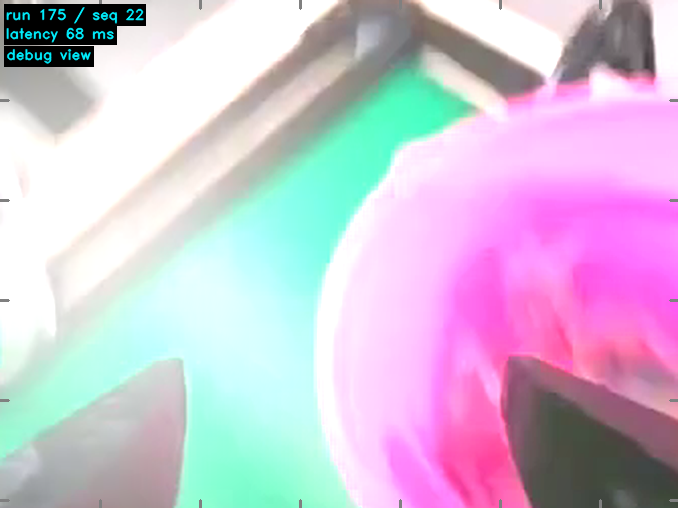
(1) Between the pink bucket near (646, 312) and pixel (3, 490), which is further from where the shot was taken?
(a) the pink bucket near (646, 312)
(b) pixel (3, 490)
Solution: (a)
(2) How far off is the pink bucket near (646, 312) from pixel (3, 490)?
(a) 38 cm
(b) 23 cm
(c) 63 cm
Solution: (b)
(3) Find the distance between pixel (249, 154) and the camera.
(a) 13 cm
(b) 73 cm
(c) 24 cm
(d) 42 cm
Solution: (d)
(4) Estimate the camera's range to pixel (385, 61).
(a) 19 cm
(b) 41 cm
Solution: (b)
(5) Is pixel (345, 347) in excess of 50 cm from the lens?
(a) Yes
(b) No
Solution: (b)
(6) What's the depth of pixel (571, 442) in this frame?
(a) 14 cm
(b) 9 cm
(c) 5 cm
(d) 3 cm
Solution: (b)
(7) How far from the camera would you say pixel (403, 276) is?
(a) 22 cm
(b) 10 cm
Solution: (a)
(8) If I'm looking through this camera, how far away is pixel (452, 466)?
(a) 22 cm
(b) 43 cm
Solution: (a)
